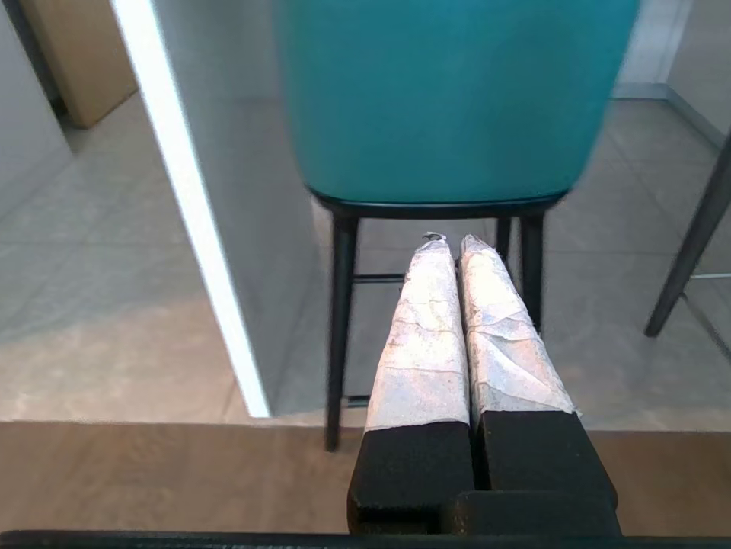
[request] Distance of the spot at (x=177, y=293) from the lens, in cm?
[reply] Approx. 136.8 centimeters
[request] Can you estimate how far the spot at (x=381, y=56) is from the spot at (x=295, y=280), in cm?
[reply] Approx. 80.9 centimeters
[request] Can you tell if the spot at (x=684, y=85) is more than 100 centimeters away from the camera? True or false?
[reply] True
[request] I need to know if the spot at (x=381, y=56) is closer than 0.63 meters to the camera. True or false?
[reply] True
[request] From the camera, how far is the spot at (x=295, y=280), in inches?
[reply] Approx. 48.7 inches
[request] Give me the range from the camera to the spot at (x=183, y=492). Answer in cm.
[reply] Approx. 92.9 centimeters
